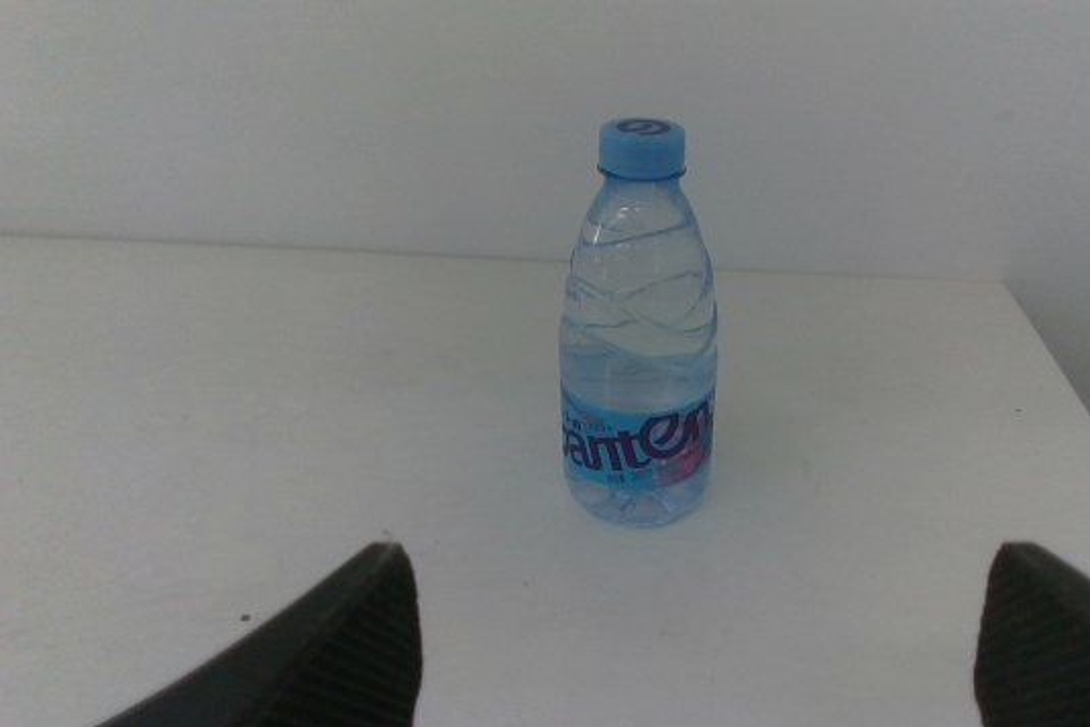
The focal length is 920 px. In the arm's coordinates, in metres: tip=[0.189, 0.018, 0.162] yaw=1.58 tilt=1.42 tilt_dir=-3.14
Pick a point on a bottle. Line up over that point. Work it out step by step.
Bottle: pixel (636, 347)
Where the gripper would land: below the picture
Gap right in the picture ≈ -0.010 m
Gap up in the picture ≈ 0.218 m
Picture right, in the arm's axes = (cos(yaw), sin(yaw)) = (cos(1.58), sin(1.58)) = (-0.009, 1.000)
Picture up, in the arm's axes = (-sin(yaw), cos(yaw)) = (-1.000, -0.009)
Move = gap right · picture right + gap up · picture up = -0.010 · (-0.009, 1.000) + 0.218 · (-1.000, -0.009) = (-0.218, -0.012) m
New position = tip + move = (0.189, 0.018) + (-0.218, -0.012) = (-0.029, 0.006) m
Distance to move = √((-0.218)² + (-0.012)²) = 0.218 m
Lined up before the move (within 0.02 m)? 0.218 ≥ 0.02, so no
